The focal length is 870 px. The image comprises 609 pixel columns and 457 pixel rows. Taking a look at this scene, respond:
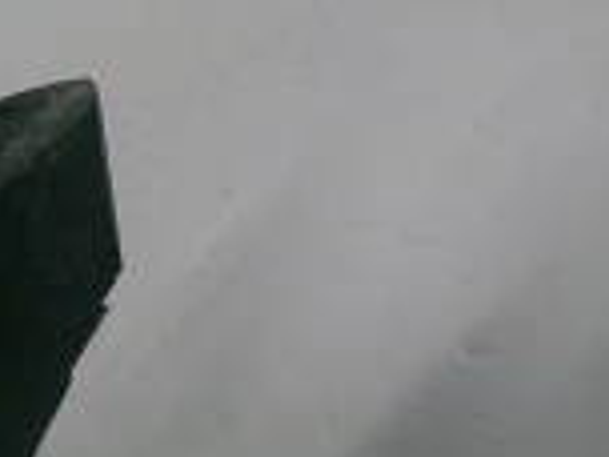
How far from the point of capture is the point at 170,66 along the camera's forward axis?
0.18m

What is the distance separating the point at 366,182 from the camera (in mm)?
148

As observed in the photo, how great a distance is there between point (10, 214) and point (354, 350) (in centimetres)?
6.3

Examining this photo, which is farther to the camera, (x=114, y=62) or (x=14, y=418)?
(x=114, y=62)

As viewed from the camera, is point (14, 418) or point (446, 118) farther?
point (446, 118)

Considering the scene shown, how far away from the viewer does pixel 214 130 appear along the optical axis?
16.8 cm

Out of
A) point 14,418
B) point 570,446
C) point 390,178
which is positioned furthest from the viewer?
point 390,178

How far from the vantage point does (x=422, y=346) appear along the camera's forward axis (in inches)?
5.07

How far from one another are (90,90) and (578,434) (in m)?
0.08

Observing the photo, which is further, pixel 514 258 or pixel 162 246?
pixel 162 246

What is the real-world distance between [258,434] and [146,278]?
0.126 ft

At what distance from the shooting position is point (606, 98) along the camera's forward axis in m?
0.14

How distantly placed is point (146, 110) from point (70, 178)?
8.3 cm

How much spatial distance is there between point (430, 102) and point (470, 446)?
0.202ft

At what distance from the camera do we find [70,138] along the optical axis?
99 millimetres

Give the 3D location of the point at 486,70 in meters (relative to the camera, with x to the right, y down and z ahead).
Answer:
(0.032, -0.028, 0.150)

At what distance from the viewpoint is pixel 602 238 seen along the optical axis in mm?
126

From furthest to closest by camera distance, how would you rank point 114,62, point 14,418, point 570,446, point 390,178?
point 114,62, point 390,178, point 570,446, point 14,418

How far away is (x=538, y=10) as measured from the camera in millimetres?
153

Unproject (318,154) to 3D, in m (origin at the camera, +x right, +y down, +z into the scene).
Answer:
(0.003, -0.013, 0.155)

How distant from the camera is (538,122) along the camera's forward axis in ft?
0.46

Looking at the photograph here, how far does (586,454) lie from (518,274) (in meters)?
0.03

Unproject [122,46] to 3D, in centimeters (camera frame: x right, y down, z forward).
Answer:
(-3.9, -4.0, 19.2)
